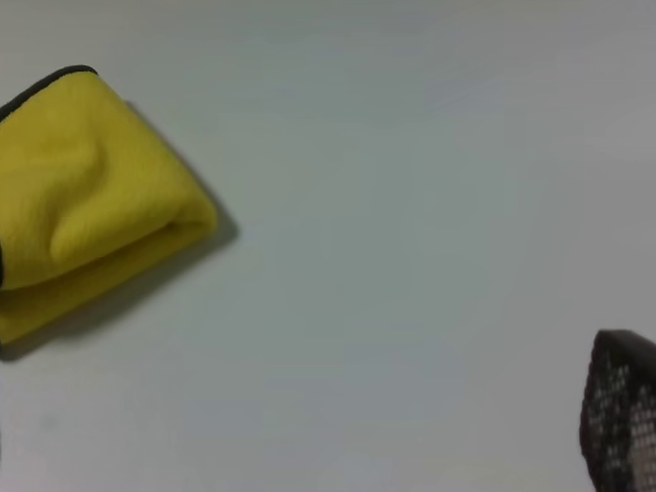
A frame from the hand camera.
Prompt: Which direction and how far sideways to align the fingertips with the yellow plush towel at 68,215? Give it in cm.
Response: left 10.6 centimeters

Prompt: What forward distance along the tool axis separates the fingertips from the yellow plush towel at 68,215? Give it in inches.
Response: 10.7 inches

